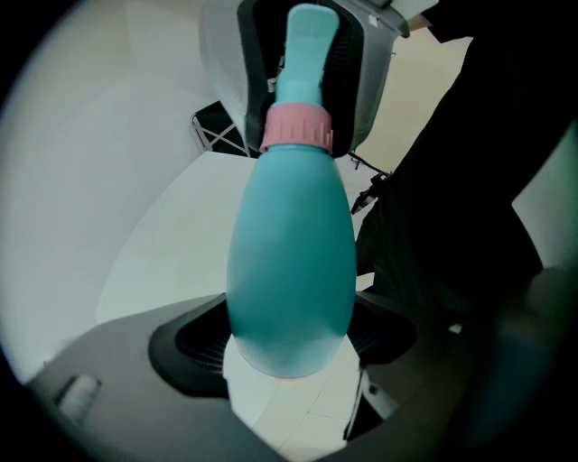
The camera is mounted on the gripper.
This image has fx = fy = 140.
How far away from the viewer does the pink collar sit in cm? 5
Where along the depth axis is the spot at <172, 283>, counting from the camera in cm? 25
